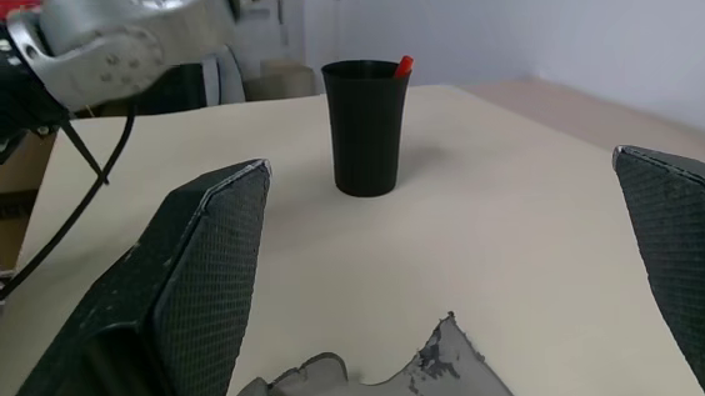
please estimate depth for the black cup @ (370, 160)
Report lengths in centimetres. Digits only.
46.2
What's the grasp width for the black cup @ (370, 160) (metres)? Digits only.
0.064
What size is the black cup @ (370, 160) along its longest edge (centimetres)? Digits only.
13.6
